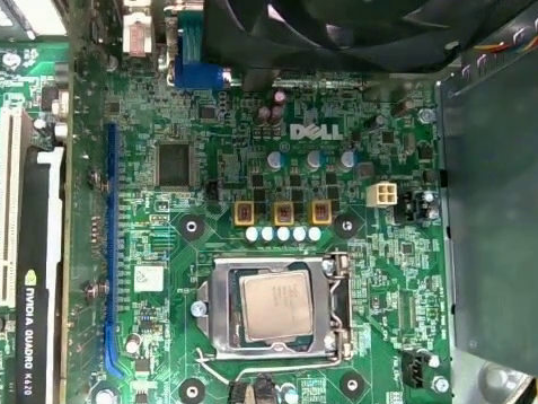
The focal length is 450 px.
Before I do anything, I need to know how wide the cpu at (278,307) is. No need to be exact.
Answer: 0.03 m.
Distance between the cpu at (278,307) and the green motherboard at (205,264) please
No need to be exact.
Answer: 0.04 m.
